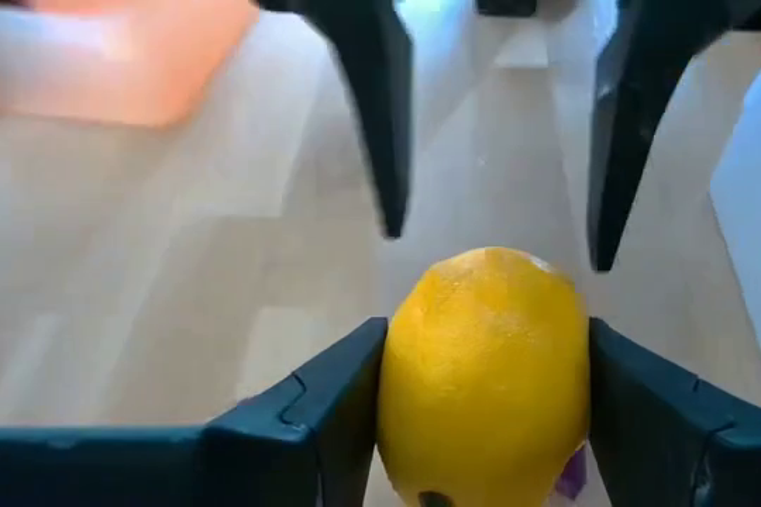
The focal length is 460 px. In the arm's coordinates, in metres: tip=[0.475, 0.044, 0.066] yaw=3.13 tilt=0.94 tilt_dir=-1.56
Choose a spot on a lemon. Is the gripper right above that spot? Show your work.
Lemon: pixel (481, 369)
Spot straight below the gripper: (486, 337)
Offset right in the image ≈ -0.003 m
Offset up in the image ≈ -0.018 m
Image right, in the arm's axes = (cos(yaw), sin(yaw)) = (cos(3.13), sin(3.13)) = (-1.000, 0.012)
Image up, in the arm's axes = (-sin(yaw), cos(yaw)) = (-0.012, -1.000)
Move = offset right * image right + offset up * image up = -0.003 * (-1.000, 0.012) + (-0.018) * (-0.012, -1.000) = (0.003, 0.018) m
Target = tip + move = (0.475, 0.044) + (0.003, 0.018) = (0.478, 0.062) m
Length of the move = sqrt(0.003^2 + 0.018^2) = 0.018 m
Lined up (within 0.02 m)? 0.018 < 0.02, so yes
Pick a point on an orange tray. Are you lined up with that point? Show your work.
Orange tray: pixel (123, 64)
Spot straight below the gripper: (486, 337)
Offset right in the image ≈ -0.169 m
Offset up in the image ≈ 0.156 m
Image right, in the arm's axes = (cos(yaw), sin(yaw)) = (cos(3.13), sin(3.13)) = (-1.000, 0.012)
Image up, in the arm's axes = (-sin(yaw), cos(yaw)) = (-0.012, -1.000)
Move = offset right * image right + offset up * image up = -0.169 * (-1.000, 0.012) + 0.156 * (-0.012, -1.000) = (0.167, -0.158) m
Target = tip + move = (0.475, 0.044) + (0.167, -0.158) = (0.642, -0.114) m
Length of the move = sqrt(0.167^2 + (-0.158)^2) = 0.230 m
Lined up (within 0.02 m)? 0.230 >= 0.02, so no
